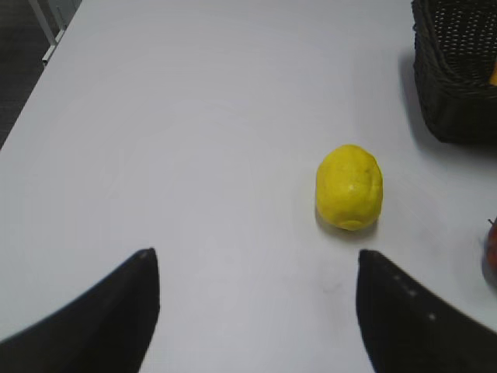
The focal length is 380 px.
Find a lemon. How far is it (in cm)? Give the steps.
Location: (349, 188)
Edge pixels: (349, 144), (349, 230)
Size in the image = 230 - 144 = 86 px
Actual size ~ 8.2 cm
Distance from the camera = focal length * actual size / size in the image = 380 * 8.2 / 86 = 36.2 cm
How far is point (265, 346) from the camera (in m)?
0.322
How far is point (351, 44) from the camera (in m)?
0.549
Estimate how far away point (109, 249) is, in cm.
38.2
